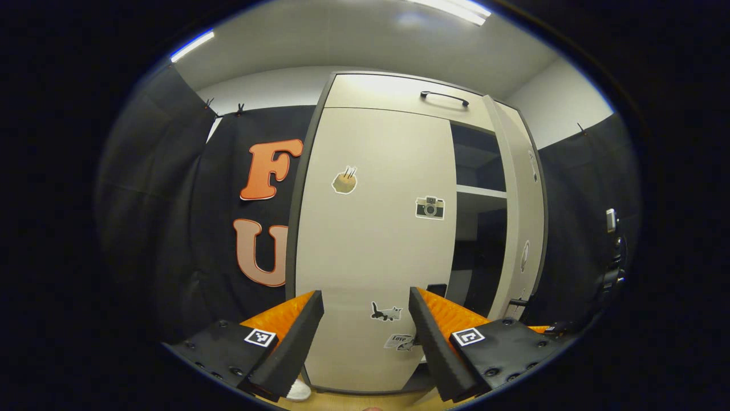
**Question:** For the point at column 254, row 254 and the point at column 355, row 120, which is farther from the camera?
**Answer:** The point at column 254, row 254

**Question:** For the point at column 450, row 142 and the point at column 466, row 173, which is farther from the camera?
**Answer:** The point at column 466, row 173

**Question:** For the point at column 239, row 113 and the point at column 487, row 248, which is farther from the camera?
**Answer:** The point at column 239, row 113

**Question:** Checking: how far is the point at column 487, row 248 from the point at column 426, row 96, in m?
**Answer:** 0.539 m

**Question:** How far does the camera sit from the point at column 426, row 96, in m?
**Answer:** 0.340 m

